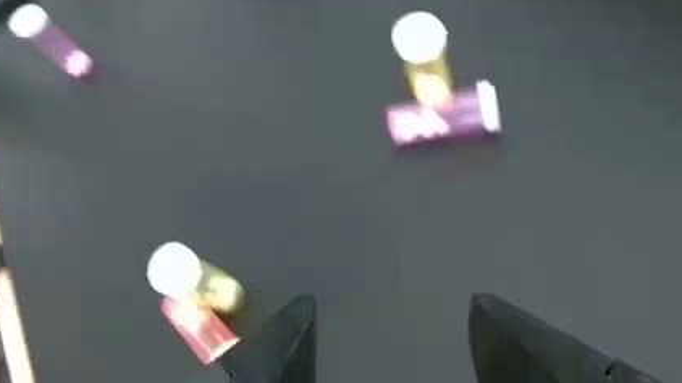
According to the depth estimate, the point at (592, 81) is 12 inches from the camera.
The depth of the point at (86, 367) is 13 inches.
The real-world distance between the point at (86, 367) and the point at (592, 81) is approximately 14 inches.
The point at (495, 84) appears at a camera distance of 13 inches.
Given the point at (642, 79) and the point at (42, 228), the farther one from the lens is the point at (42, 228).
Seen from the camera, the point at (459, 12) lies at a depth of 14 inches.
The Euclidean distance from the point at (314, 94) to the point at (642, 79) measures 8 inches.
